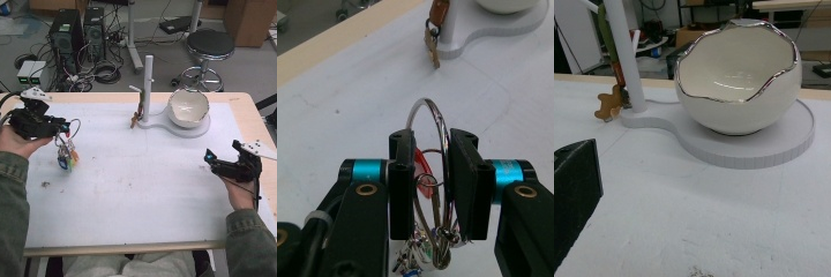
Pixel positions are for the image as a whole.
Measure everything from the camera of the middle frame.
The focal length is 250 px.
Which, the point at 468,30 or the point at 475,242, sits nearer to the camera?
the point at 475,242

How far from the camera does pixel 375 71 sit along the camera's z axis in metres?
0.361

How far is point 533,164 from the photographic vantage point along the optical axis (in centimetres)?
29.4

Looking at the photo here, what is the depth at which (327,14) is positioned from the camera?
1421mm

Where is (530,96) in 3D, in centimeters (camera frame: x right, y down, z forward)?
(15.5, -5.7, 34.3)

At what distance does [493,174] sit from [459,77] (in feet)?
0.974

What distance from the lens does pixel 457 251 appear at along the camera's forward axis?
9.73 inches

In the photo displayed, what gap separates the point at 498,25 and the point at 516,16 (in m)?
0.041

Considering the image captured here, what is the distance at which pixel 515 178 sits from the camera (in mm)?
83

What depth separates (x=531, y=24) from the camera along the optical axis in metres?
0.397

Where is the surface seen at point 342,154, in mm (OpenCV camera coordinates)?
(-88, 19, 296)

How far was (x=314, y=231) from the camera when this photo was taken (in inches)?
2.47

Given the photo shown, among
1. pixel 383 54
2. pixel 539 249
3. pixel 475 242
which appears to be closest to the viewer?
pixel 539 249

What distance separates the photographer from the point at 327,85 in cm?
34.7

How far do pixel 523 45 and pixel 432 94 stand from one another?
17.4cm

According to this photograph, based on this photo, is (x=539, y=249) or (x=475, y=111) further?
(x=475, y=111)

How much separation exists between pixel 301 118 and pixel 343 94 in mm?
63

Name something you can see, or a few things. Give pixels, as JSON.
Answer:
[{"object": "red tag", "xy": [422, 168]}, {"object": "large silver key ring", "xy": [434, 124]}]
